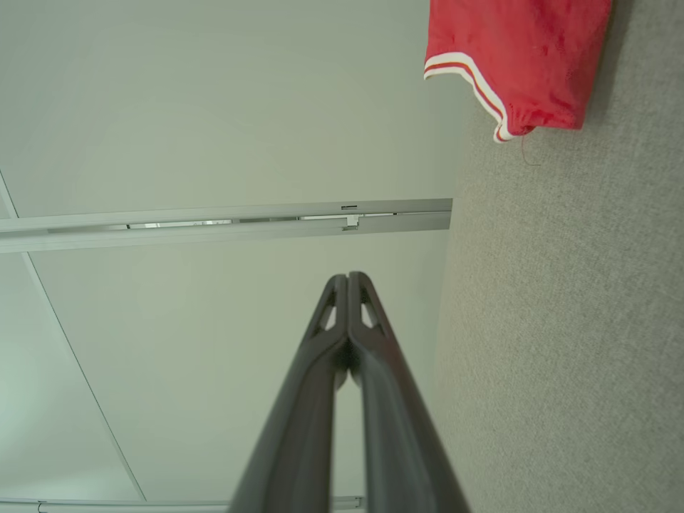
Query: Which of the spot at x=680, y=373 or the spot at x=581, y=162 is the shorter distance from the camera?
Result: The spot at x=680, y=373.
Query: How much greater is the camera distance to the spot at x=552, y=266 than to the spot at x=598, y=52?
Result: It's 6cm deeper.
Query: Estimate the real-world distance between the spot at x=598, y=52 and the spot at x=680, y=373.
Result: ~13cm
Query: What's the spatial distance between the spot at x=635, y=338 and the spot at x=179, y=234?
Result: Close to 53cm.
